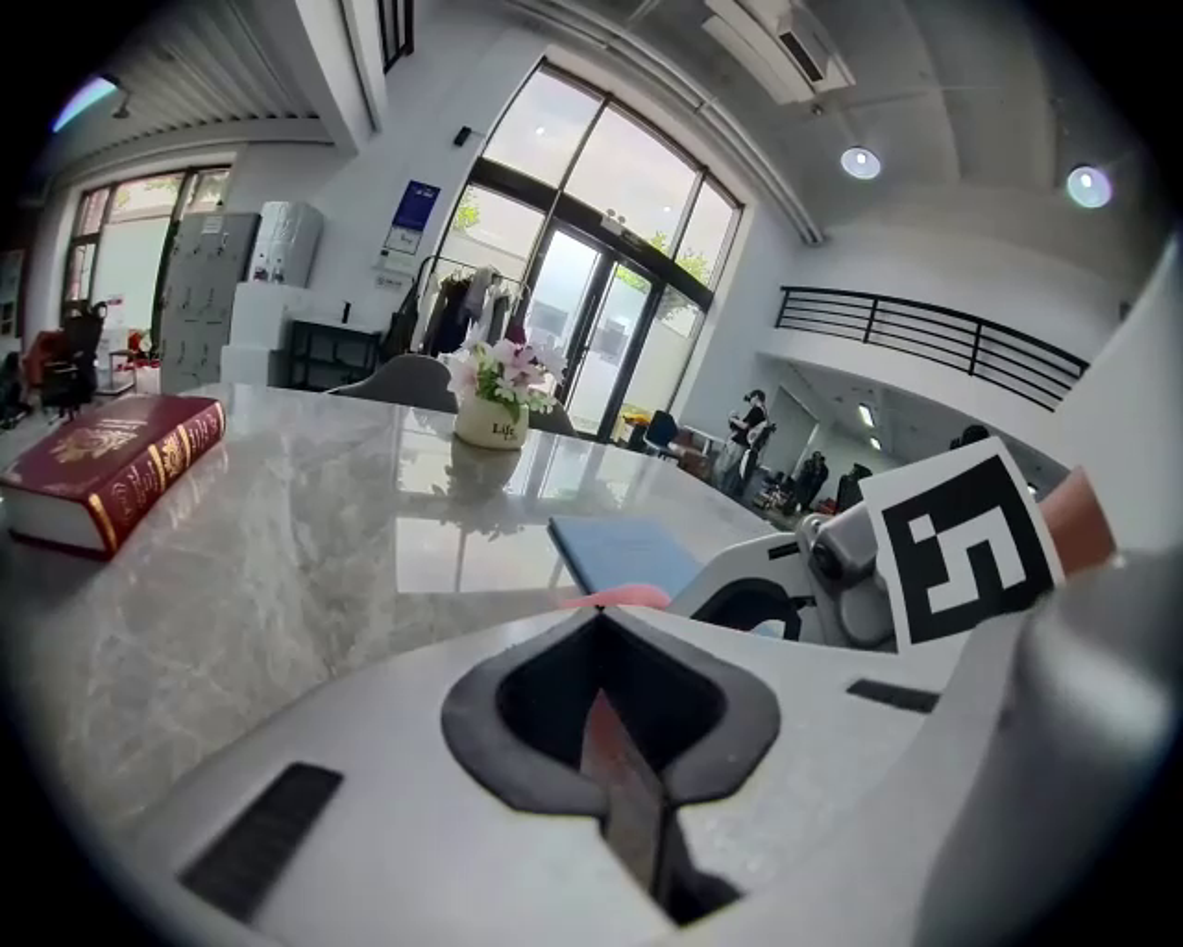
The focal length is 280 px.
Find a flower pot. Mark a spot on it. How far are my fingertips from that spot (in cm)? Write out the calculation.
Where the fingertips would meet: at (613, 599), depth ≈ 11.0 cm
Flower pot: at (483, 422), depth ≈ 42.5 cm
Forward = object depth − fingertip depth = 42.5 − 11.0 = 31.5 cm
Right of the fingertips ≈ -18.4 cm
Down from the fingertips ≈ -13.1 cm
Total distance = √(forward² + right² + down²) = √(31.5² + (-18.4)² + (-13.1)²) = 38.8 cm
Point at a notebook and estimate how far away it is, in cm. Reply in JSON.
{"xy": [605, 550], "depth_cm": 27.1}
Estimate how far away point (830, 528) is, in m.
0.09
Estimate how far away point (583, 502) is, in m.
0.38
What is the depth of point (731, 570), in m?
0.14
